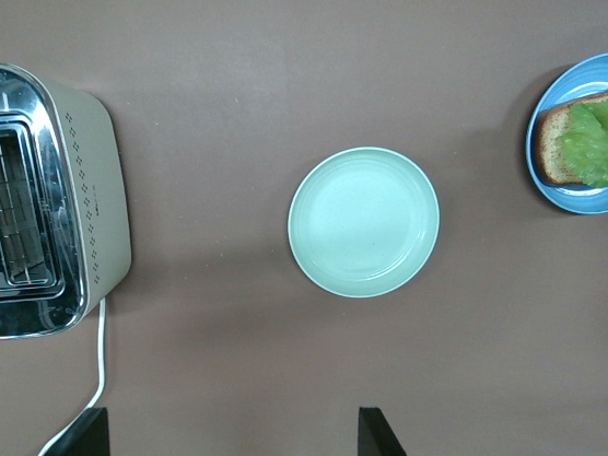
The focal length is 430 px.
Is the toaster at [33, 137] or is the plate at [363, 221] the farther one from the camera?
the plate
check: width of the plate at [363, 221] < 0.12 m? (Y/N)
N
